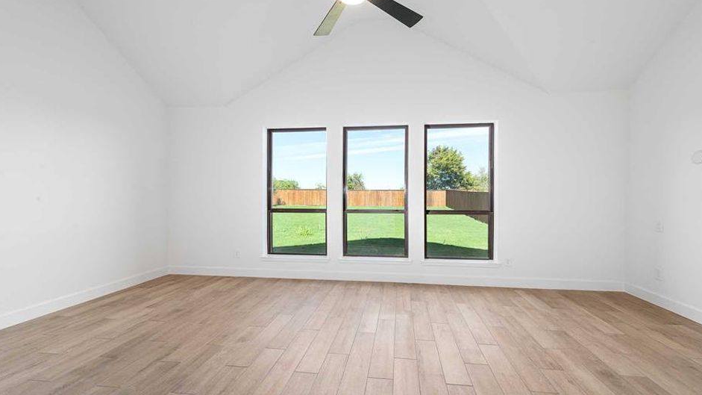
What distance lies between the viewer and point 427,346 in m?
2.74

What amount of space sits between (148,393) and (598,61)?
5.31 m

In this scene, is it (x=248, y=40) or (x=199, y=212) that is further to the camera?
(x=199, y=212)

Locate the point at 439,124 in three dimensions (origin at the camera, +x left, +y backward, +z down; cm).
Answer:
(-126, -478, -103)

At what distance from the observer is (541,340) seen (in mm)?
2819

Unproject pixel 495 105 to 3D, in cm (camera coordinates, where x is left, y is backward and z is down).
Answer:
(-198, -459, -125)

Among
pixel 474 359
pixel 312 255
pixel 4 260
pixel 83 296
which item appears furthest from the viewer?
pixel 312 255

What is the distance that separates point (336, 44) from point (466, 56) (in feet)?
6.09

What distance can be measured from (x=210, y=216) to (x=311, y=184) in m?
1.62

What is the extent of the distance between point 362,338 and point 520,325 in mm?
1527

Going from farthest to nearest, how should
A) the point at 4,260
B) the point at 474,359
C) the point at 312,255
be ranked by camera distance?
1. the point at 312,255
2. the point at 4,260
3. the point at 474,359

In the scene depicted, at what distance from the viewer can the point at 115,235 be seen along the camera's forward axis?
4441 millimetres

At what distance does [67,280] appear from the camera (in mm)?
3803

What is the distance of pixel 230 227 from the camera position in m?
5.20

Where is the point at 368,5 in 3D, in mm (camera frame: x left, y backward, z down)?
(-236, -4567, -2563)

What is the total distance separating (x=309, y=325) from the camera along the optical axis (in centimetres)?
320

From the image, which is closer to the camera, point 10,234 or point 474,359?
point 474,359

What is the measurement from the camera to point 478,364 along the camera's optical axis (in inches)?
95.3

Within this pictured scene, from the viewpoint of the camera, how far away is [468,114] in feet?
15.3

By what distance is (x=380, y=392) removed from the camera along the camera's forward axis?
2065 millimetres

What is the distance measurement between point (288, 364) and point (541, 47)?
418 cm

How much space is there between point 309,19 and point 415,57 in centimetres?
152

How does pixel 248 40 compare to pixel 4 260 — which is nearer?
pixel 4 260
